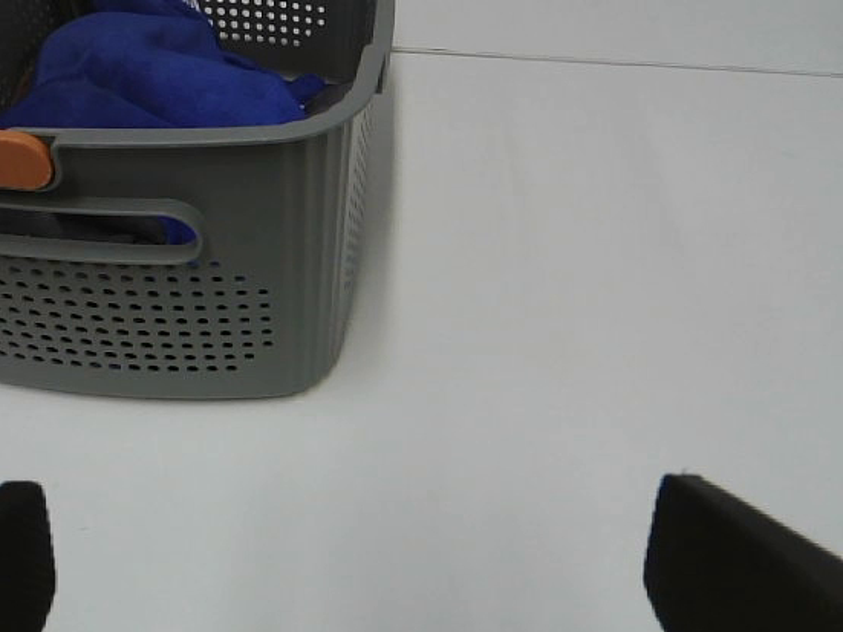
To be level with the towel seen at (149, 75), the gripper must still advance 40 cm.
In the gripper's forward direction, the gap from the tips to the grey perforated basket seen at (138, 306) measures 24 cm.
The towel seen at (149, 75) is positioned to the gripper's left.
